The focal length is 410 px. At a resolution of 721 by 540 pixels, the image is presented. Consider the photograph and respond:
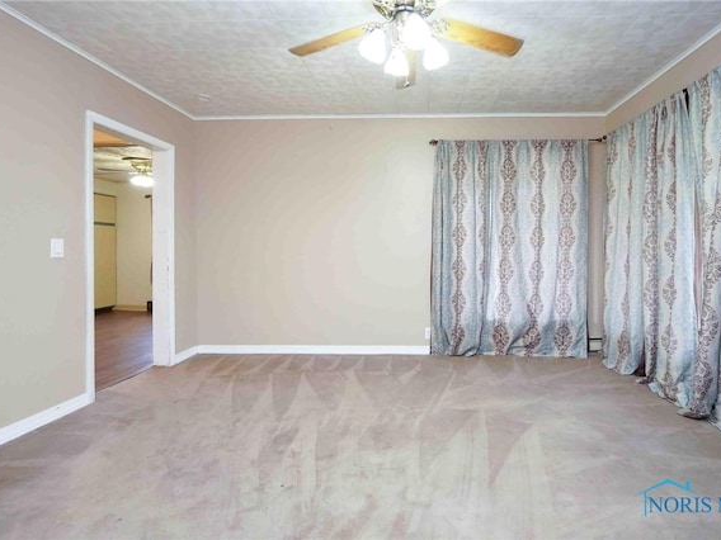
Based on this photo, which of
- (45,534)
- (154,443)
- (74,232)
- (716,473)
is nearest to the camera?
(45,534)

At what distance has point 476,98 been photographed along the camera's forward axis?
148 inches

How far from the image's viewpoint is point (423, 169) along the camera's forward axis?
169 inches

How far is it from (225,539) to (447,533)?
878 mm

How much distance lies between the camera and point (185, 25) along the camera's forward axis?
2.61 metres

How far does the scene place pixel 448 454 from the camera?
88.4 inches

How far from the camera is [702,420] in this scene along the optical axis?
258 centimetres

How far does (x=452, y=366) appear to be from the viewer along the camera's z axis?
3.89 metres

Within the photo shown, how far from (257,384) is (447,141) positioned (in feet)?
9.88

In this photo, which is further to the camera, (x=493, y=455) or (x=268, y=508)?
(x=493, y=455)

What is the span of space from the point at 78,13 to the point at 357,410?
3040 mm

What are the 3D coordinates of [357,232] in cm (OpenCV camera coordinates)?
(-3, -40, 437)

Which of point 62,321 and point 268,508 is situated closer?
point 268,508

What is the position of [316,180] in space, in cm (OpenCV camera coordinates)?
(-46, -95, 437)

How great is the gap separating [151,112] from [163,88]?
264mm

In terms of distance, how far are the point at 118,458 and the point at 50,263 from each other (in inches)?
53.8

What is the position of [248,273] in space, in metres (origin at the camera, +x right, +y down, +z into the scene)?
(-1.21, 0.03, 4.45)

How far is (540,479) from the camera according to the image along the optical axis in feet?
6.51

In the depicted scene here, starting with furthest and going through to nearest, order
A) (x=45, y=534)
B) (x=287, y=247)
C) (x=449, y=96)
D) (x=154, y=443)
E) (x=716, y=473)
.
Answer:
(x=287, y=247), (x=449, y=96), (x=154, y=443), (x=716, y=473), (x=45, y=534)

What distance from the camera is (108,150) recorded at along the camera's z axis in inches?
213

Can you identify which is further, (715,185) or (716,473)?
(715,185)

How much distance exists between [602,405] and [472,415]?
3.23ft

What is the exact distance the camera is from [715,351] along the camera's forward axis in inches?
97.8
